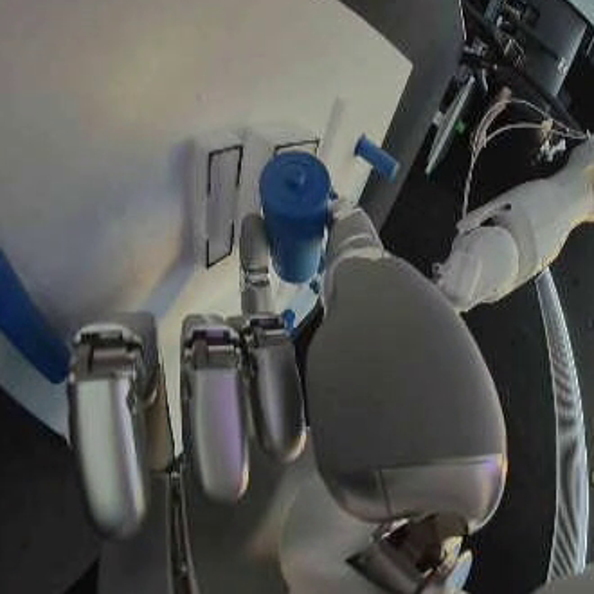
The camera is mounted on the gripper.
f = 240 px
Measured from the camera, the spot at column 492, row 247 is 26.1 centimeters away.
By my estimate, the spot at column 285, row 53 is 9.7 centimeters from the camera.
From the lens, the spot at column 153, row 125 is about 7.3 centimeters away.
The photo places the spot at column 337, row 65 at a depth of 13.0 centimeters.
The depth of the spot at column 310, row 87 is 12.5 centimeters.
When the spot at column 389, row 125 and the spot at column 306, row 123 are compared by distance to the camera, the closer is the spot at column 306, row 123.
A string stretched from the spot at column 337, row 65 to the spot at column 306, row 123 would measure 3.9 centimeters.
